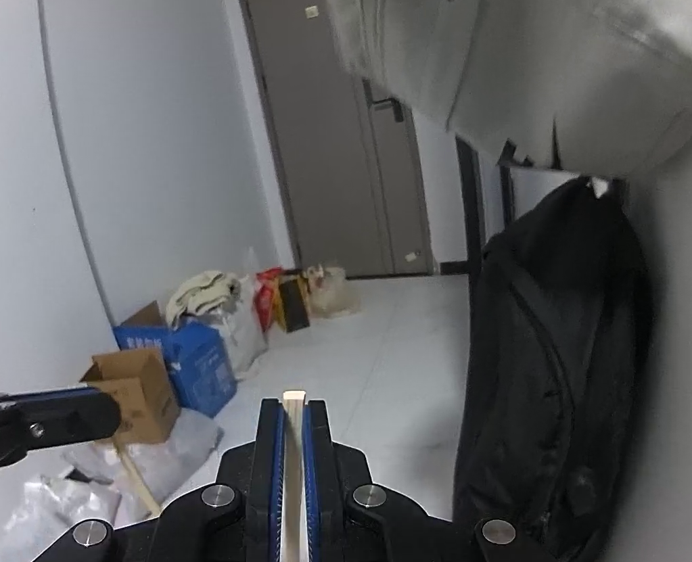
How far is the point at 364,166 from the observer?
2290 millimetres

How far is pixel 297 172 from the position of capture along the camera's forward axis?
2406mm

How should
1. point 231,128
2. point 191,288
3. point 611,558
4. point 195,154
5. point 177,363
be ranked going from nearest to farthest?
point 611,558, point 177,363, point 191,288, point 195,154, point 231,128

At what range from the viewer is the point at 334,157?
91.09 inches

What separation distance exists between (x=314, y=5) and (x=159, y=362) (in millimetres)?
2043

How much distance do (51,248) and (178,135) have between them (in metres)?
0.851

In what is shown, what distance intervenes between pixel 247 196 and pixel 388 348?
3.832 ft

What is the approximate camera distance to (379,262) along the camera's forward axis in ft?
8.128

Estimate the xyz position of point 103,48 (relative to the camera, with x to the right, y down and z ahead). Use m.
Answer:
(-0.870, -0.895, 1.185)

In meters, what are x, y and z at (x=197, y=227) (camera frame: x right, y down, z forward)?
(-0.657, -0.244, 1.766)

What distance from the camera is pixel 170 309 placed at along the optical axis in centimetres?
141.1

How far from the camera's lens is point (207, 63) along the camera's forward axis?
6.100ft

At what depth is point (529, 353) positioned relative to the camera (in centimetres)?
26.4

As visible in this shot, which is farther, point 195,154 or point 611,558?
point 195,154

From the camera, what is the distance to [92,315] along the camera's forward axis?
1153 millimetres

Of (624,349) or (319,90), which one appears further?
(319,90)

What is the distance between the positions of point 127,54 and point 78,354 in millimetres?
1169
